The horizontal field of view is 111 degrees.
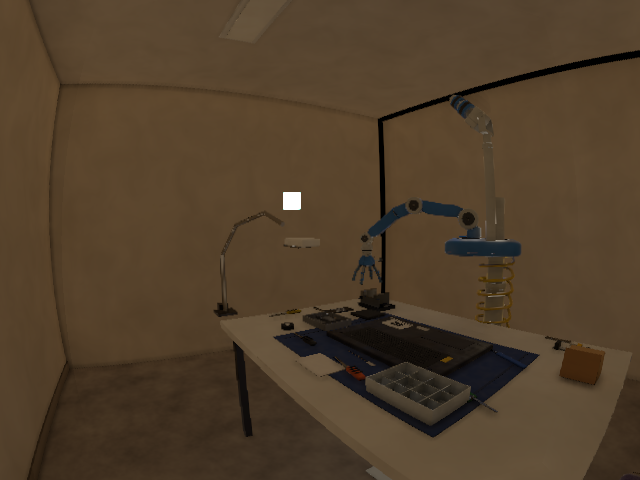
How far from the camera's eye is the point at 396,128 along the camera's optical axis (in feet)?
12.940

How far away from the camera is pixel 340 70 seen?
2.618 meters

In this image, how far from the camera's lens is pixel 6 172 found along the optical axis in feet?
4.005

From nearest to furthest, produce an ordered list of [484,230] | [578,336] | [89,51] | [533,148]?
[89,51], [578,336], [533,148], [484,230]

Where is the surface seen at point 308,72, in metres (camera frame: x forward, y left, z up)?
(2.654, 0.102, 1.481)

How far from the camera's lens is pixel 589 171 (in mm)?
2028

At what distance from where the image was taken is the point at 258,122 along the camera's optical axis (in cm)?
318.3

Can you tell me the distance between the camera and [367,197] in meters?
3.974

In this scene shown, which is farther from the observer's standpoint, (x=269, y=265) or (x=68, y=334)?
(x=269, y=265)

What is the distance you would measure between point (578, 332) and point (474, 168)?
1885 mm

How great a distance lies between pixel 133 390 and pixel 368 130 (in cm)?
377.0

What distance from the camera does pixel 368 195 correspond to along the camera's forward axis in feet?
13.062

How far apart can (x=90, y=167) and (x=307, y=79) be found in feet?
6.975

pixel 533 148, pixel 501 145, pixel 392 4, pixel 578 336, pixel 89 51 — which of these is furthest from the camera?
pixel 501 145

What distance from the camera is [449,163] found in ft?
10.852

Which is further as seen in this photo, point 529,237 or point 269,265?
point 269,265

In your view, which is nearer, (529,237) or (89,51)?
(89,51)

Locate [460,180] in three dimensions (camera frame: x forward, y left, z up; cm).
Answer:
(320.5, -147.5, 62.5)

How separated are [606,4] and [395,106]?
2.618m

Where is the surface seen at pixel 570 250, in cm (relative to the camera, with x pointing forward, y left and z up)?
(222.8, -212.3, -8.9)

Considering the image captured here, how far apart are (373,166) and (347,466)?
11.036 ft

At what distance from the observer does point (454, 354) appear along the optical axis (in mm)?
1121

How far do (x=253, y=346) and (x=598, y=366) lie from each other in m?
1.333
